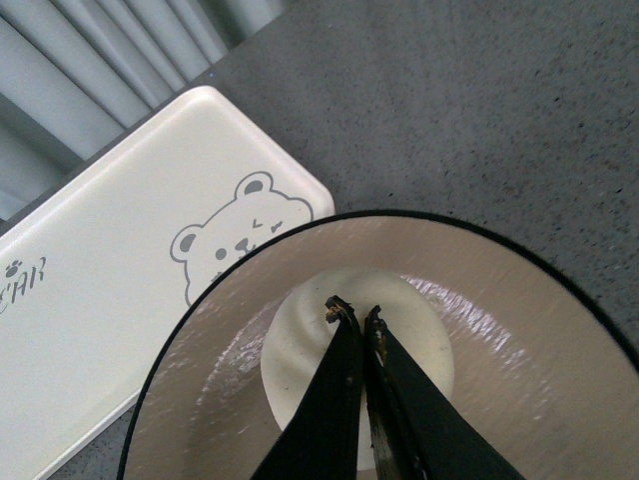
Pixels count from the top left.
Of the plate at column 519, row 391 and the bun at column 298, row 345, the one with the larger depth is the plate.
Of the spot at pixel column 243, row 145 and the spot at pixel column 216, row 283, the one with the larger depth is the spot at pixel column 243, row 145.
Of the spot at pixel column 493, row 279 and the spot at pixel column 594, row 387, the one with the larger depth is the spot at pixel column 493, row 279.
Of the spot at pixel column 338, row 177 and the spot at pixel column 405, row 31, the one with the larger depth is the spot at pixel column 405, row 31.
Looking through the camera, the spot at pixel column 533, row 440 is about 5.9 inches away.
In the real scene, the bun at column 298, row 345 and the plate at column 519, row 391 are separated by 4.1 inches, point to point.
